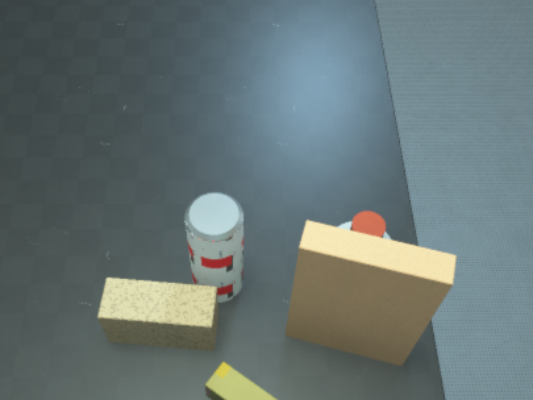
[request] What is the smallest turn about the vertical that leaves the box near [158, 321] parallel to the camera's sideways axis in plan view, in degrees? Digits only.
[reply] 4
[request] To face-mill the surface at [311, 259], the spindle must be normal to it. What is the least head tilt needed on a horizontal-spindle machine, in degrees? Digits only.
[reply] 0
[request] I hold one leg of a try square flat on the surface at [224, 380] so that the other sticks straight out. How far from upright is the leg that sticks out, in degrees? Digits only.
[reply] 0
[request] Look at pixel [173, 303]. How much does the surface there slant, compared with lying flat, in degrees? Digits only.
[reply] 0
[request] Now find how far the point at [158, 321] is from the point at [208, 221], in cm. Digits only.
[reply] 10.8
